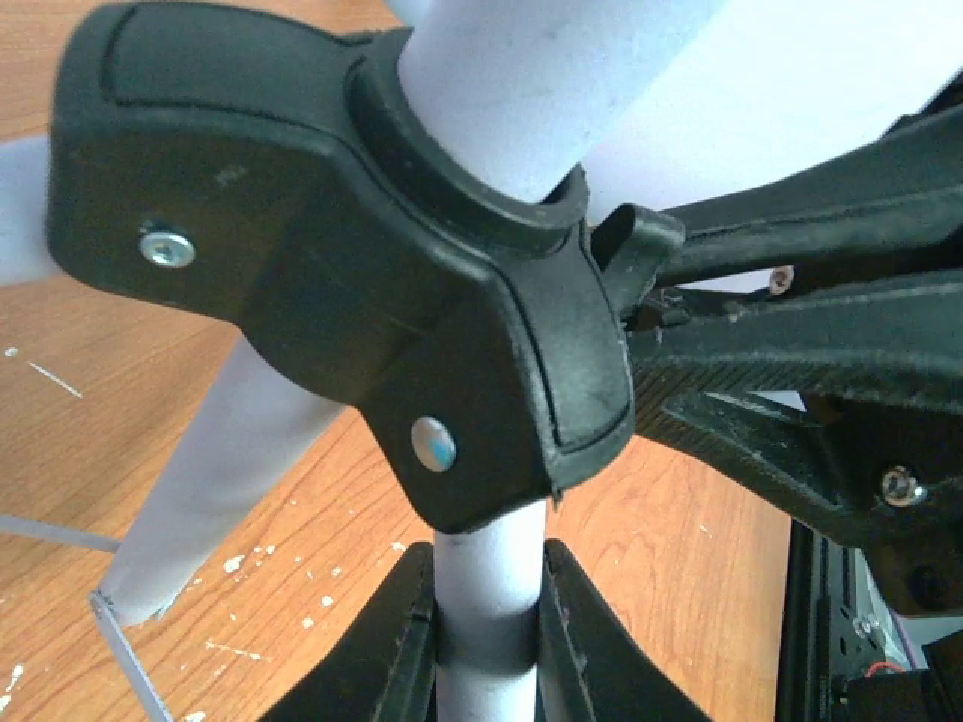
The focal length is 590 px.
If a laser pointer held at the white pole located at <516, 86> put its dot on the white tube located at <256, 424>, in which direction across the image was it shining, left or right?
left

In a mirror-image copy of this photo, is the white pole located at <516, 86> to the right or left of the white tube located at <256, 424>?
left

